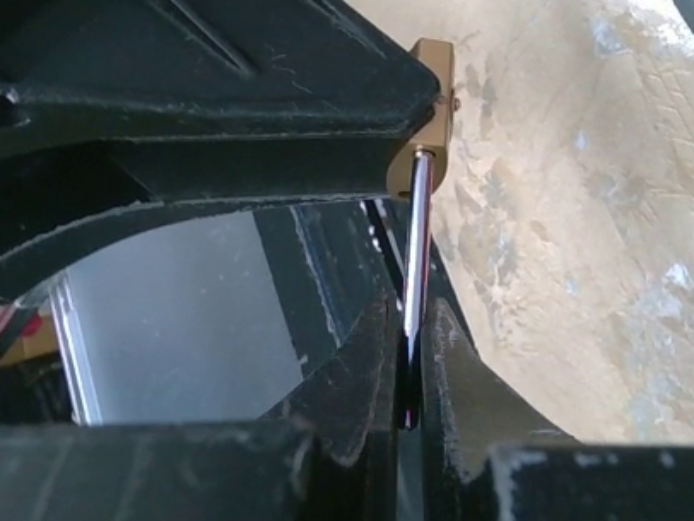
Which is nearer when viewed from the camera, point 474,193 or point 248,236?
point 474,193

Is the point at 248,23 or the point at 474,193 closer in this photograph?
the point at 248,23

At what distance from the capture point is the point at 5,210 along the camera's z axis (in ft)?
0.577

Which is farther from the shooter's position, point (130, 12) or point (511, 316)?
point (511, 316)

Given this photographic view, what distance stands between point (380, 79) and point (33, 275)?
0.362 feet

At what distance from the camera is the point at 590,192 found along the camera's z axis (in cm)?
30.5

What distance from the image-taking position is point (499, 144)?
343mm

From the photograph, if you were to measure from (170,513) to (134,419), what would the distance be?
0.733m

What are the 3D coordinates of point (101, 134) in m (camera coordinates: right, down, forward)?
(-0.048, -0.025, 0.135)

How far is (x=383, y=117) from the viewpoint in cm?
13.0

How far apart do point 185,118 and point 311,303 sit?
341 mm

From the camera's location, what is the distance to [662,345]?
286 millimetres

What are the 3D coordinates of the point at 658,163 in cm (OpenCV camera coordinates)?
(13.5, -4.2, 27.8)

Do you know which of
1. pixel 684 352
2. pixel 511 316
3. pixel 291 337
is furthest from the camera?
pixel 291 337

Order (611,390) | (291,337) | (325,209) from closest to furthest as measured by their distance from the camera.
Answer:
(611,390) → (325,209) → (291,337)

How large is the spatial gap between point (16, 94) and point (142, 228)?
2.37 inches

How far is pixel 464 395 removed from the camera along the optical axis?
3.48 inches

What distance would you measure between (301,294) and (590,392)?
0.723ft

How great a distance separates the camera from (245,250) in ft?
1.723

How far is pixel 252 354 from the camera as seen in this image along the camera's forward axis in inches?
20.93

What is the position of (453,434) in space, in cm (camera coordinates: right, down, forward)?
(1.2, 1.9, 7.5)

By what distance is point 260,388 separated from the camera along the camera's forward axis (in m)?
0.527

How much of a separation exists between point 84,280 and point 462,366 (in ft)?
2.502
